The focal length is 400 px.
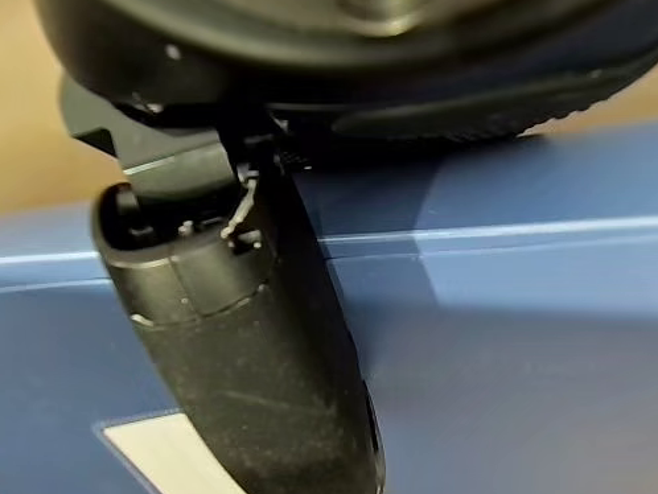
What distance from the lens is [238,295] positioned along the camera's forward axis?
5.4 centimetres

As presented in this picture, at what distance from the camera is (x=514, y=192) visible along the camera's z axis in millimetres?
79

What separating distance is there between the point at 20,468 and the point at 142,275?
115mm

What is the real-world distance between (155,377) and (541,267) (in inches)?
3.54

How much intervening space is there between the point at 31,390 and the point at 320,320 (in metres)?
0.088

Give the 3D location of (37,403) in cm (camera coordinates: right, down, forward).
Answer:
(-7.6, 4.1, 10.4)

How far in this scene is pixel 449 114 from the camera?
2.40 inches

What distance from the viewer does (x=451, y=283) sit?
0.079m

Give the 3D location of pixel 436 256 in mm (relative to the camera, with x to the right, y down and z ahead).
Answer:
(21, 2, 76)

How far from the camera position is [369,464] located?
0.234 feet

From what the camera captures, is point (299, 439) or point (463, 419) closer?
point (299, 439)

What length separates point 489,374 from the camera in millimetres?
92

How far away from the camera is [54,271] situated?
0.083 meters

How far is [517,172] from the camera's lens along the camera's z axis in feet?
0.273

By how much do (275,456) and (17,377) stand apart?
77mm

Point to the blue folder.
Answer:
(556, 378)

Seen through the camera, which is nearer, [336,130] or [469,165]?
[336,130]

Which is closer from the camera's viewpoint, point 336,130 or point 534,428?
point 336,130
